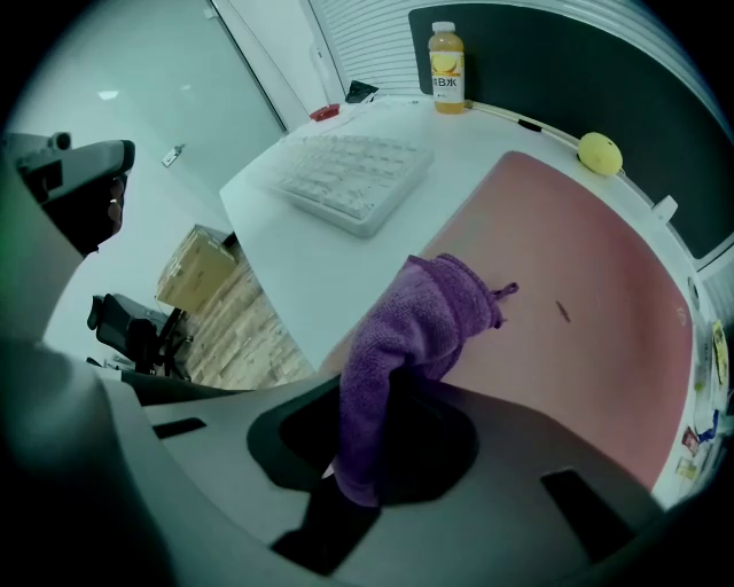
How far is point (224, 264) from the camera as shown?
1.24 meters

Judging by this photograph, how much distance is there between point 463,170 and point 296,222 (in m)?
0.22

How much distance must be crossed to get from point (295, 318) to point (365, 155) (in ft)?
0.64

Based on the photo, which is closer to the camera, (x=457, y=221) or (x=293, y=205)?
(x=457, y=221)

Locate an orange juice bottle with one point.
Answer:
[447, 53]

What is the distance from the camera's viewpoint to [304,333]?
0.14m

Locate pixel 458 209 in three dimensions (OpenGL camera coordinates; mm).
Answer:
(88, 80, -151)

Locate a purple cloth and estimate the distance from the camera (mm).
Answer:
(408,338), 88 mm

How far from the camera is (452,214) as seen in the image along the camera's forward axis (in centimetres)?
15.0

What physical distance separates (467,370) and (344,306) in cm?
10.3

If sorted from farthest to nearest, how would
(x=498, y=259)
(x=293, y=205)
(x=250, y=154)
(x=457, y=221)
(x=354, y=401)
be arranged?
(x=250, y=154)
(x=293, y=205)
(x=457, y=221)
(x=498, y=259)
(x=354, y=401)

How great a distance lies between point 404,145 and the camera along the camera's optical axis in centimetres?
16.3

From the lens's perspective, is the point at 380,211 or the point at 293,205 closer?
the point at 380,211

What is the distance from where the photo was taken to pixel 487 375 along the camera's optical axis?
9.5 cm

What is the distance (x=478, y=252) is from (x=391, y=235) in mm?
78

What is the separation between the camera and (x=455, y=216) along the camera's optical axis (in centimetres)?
14.8

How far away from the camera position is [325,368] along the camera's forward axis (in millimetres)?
122

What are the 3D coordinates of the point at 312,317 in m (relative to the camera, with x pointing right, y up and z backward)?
(-0.049, -0.023, -0.145)

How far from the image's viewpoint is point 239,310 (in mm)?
1146

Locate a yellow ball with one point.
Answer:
[600,151]
